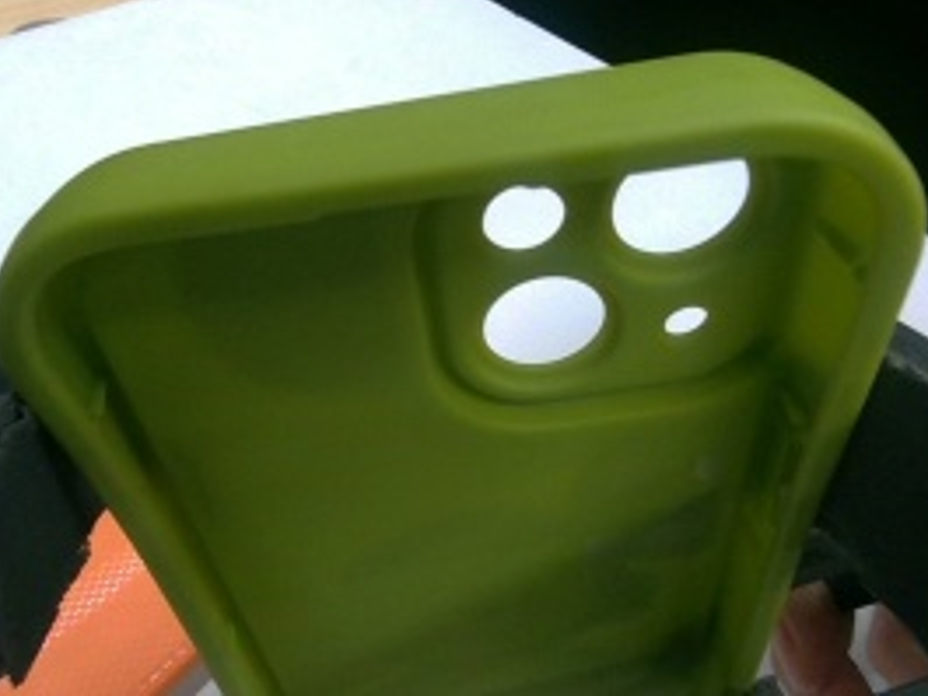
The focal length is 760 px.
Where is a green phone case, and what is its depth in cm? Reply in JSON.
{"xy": [460, 435], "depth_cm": 8.3}
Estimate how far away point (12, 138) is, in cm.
30.8
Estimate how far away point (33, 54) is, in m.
0.350
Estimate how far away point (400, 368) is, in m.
0.078
